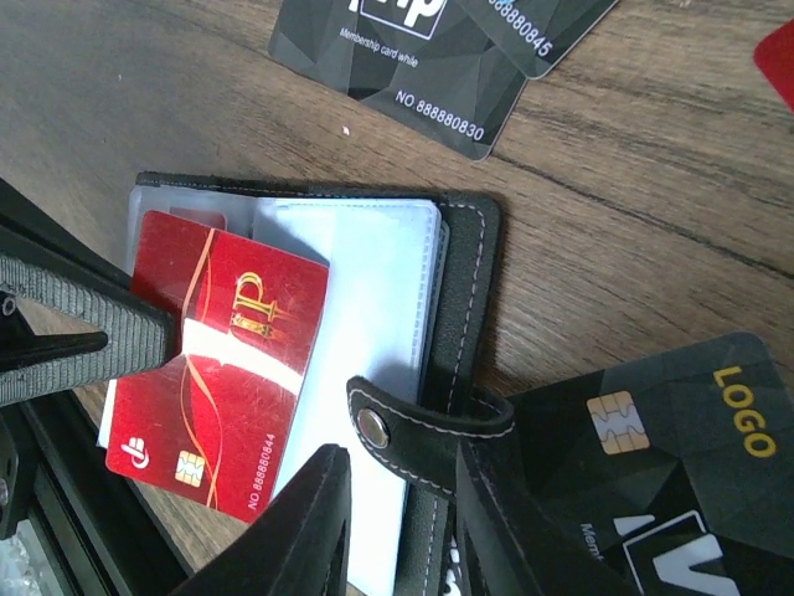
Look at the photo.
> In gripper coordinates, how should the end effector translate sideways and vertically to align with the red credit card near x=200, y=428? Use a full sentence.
To center the red credit card near x=200, y=428 on the tool axis, the gripper moves 2.3 inches to the left and 0.9 inches down.
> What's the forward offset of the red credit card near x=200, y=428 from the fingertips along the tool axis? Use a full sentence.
Depth-wise, along the approach, the red credit card near x=200, y=428 lies in front of the fingers by 1.6 inches.
